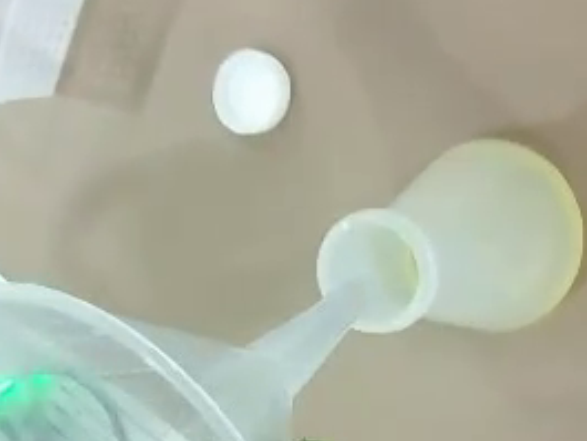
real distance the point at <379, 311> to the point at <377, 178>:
18.9 centimeters
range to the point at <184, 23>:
54.8 centimeters
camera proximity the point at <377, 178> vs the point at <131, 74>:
the point at <377, 178>
